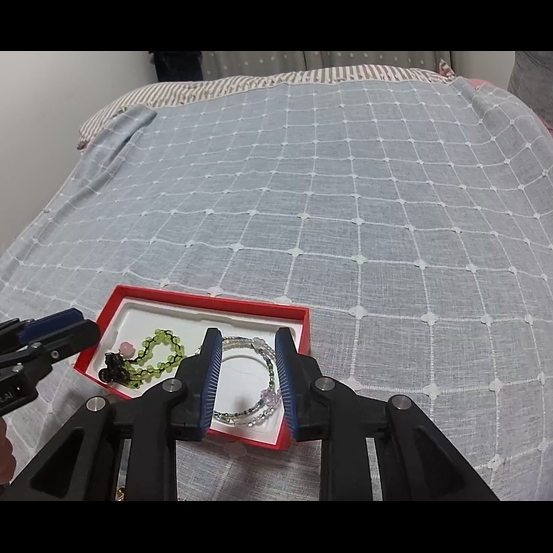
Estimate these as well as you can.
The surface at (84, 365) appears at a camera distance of 0.165 m.
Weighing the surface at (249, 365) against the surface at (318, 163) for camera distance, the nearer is the surface at (249, 365).
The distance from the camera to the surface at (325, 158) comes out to 0.462 m.
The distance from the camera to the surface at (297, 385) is 0.067 m.
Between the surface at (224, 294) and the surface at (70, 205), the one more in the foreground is the surface at (224, 294).
